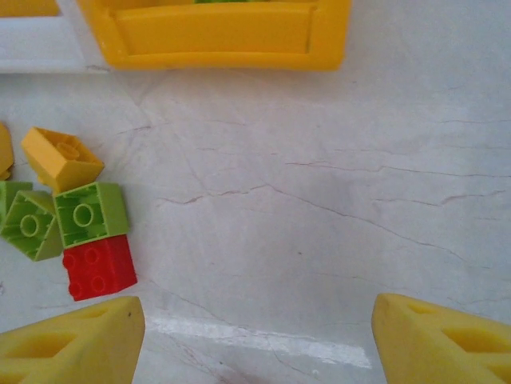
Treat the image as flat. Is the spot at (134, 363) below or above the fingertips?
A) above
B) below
B)
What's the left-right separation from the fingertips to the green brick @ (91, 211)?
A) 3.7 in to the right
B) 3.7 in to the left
B)
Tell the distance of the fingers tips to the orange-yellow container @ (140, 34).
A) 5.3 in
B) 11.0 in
A)
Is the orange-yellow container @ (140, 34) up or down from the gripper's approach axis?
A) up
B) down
A)
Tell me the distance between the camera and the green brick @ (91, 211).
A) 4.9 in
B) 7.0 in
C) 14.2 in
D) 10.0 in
B)
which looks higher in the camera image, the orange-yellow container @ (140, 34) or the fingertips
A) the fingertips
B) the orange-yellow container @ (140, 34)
B)
